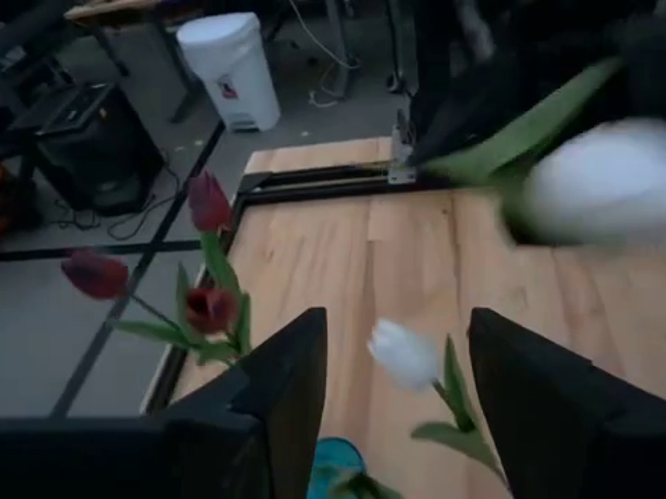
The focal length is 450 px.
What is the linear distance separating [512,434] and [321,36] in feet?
11.504

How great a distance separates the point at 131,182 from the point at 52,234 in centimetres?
50.1

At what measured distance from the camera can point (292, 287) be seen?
2.319ft

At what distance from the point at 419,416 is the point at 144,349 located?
4.939ft

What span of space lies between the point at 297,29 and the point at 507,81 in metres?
3.493

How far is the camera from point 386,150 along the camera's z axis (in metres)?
0.875

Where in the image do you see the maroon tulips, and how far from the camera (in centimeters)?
(210,201), 36.5 centimeters

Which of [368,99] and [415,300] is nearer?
[415,300]

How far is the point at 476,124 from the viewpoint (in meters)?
0.241

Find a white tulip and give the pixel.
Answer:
(403,354)

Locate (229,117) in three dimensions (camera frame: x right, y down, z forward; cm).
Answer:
(-61.2, -79.0, 273.0)

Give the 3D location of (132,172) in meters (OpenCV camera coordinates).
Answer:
(-1.062, -0.409, 2.463)

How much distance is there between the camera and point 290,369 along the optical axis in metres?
0.073

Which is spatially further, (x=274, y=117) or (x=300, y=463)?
(x=274, y=117)

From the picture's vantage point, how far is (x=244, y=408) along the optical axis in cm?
6.1

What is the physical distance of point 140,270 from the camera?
211.8cm

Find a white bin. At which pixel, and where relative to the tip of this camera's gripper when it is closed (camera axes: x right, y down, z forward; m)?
(233, 63), offset (-0.541, -1.012, 2.322)

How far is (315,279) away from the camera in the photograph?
2.316 feet

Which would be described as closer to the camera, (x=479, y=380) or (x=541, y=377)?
(x=541, y=377)

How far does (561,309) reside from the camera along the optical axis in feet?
1.842
